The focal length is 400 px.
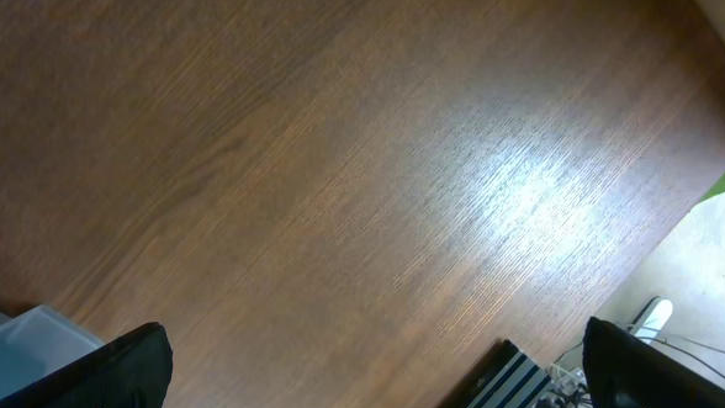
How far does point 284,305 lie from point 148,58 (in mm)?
230

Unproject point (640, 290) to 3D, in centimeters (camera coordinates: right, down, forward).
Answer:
(91.7, 28.4, 131.2)

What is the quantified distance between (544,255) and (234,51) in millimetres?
342

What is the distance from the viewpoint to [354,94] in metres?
0.335

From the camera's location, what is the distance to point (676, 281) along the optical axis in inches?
52.48

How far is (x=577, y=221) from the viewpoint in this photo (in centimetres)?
39.9

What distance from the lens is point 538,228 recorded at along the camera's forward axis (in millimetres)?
393

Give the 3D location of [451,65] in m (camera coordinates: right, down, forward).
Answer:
(0.078, -0.120, 0.346)

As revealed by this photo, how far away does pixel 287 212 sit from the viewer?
34.5cm

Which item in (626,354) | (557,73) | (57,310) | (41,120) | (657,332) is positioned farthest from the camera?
(657,332)

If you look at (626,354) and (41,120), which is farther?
(41,120)

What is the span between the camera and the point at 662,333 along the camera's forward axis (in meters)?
1.364

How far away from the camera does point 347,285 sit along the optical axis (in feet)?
1.208

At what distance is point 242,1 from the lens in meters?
0.306

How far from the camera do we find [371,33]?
0.328 metres

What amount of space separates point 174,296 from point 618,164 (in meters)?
0.435

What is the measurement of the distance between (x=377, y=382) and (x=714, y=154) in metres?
0.419

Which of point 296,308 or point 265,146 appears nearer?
point 265,146

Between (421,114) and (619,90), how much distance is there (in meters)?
0.201

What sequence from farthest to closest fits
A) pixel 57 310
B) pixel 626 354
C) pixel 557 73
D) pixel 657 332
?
pixel 657 332 → pixel 557 73 → pixel 57 310 → pixel 626 354

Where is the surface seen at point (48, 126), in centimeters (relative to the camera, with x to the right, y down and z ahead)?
(-23.8, -5.9, 29.8)

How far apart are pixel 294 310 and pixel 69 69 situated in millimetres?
260

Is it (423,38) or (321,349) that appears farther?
(321,349)
